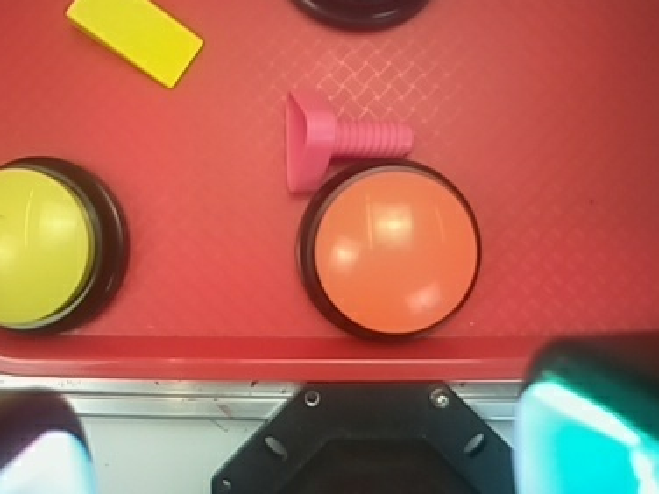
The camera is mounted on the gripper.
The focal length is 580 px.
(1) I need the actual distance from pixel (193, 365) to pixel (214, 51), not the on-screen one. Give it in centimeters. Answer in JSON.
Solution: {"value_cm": 15.4}
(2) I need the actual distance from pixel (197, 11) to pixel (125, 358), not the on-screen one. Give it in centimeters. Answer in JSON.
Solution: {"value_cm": 17.5}
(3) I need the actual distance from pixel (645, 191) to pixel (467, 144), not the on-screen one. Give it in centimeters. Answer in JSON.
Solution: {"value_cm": 9.6}
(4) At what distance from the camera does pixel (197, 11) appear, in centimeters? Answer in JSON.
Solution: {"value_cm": 28.4}
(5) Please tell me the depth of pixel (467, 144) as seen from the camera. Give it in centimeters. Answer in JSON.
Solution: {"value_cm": 28.9}
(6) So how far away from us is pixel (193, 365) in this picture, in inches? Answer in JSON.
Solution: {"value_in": 10.7}
